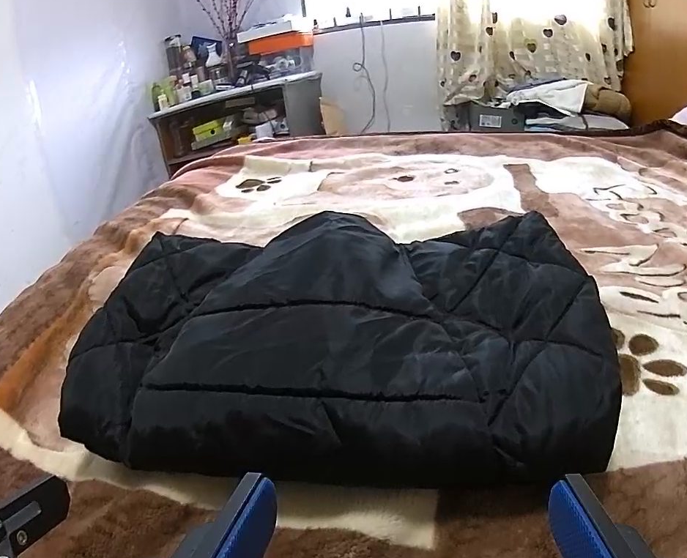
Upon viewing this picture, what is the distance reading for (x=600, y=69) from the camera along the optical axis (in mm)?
1635

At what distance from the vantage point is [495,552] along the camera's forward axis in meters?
0.251

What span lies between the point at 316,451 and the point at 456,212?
22.39 inches

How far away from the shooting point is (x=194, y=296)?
1.429 feet

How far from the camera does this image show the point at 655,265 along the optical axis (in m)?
0.541

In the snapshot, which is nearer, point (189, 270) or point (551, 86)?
point (189, 270)

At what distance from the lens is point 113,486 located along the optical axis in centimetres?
34.5

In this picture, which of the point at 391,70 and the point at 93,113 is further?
the point at 391,70

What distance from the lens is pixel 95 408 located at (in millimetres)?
355

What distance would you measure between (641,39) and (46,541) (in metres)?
2.178

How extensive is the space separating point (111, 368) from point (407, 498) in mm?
291

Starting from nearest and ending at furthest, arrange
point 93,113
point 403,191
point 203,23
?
point 403,191 → point 93,113 → point 203,23

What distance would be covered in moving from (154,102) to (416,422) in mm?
2108

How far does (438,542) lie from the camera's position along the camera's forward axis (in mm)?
272

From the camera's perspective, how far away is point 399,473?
0.947 feet

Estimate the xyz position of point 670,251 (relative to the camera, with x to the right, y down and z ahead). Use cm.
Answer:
(49.3, -6.6, 56.2)

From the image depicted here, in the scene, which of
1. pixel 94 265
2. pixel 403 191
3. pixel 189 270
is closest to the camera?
pixel 189 270

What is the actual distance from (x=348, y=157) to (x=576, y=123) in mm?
1013

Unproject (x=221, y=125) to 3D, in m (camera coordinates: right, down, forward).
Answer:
(-0.565, -0.713, 1.937)

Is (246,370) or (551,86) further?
(551,86)

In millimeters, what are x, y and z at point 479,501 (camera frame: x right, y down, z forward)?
(99, 164, 294)

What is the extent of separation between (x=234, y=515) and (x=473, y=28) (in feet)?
6.773

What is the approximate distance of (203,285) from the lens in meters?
0.447
